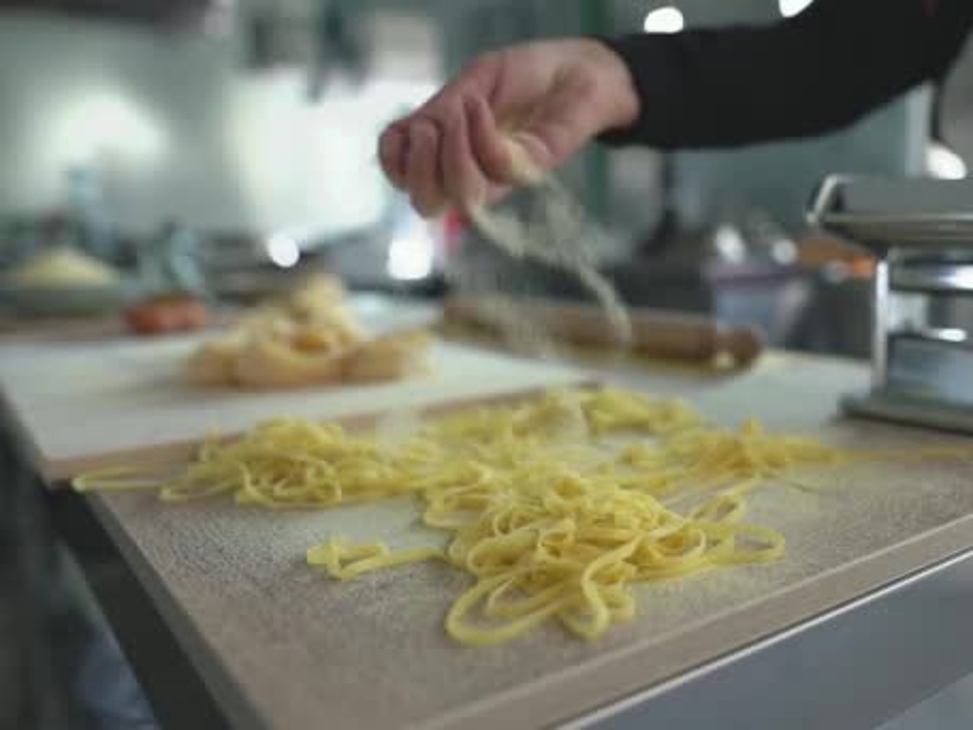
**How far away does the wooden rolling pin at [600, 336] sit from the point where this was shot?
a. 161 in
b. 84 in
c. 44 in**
c. 44 in

